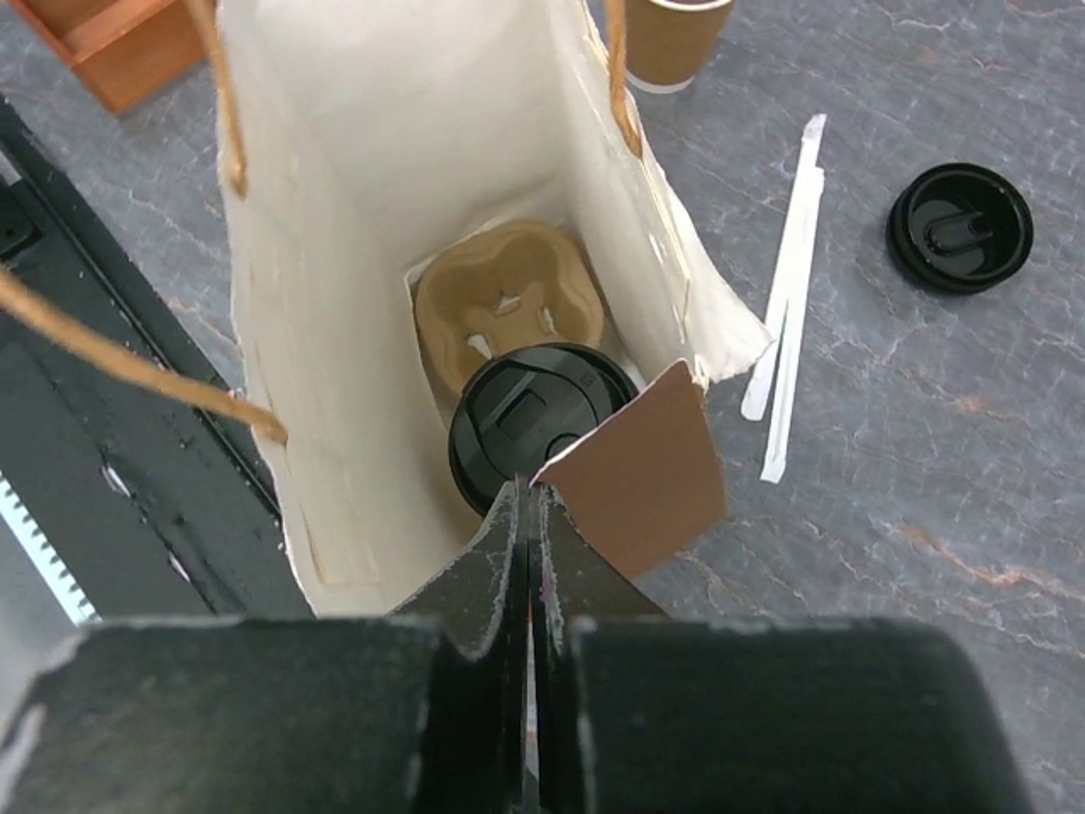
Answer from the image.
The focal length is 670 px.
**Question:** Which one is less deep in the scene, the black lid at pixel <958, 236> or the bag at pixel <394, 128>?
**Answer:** the bag

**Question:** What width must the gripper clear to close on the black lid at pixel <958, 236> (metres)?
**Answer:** 0.09 metres

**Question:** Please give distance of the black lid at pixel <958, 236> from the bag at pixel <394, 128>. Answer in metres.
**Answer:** 0.39 metres

